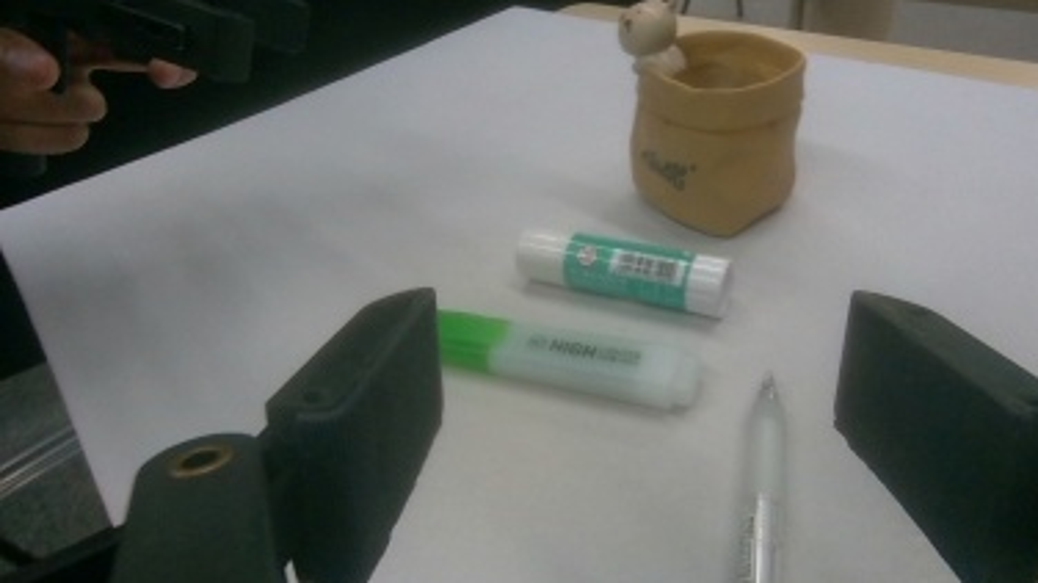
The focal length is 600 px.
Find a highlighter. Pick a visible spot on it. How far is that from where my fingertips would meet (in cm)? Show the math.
Where the fingertips would meet: at (631, 319), depth ≈ 11.2 cm
Highlighter: at (619, 368), depth ≈ 22.3 cm
Forward = object depth − fingertip depth = 22.3 − 11.2 = 11.1 cm
Right of the fingertips ≈ 0.4 cm
Down from the fingertips ≈ 2.5 cm
Distance = √(forward² + right² + down²) = √(11.1² + 0.4² + 2.5²) = 11.4 cm
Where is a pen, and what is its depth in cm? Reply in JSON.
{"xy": [766, 426], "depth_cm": 20.3}
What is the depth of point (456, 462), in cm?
21.8
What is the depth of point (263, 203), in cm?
38.8
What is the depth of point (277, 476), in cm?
6.5
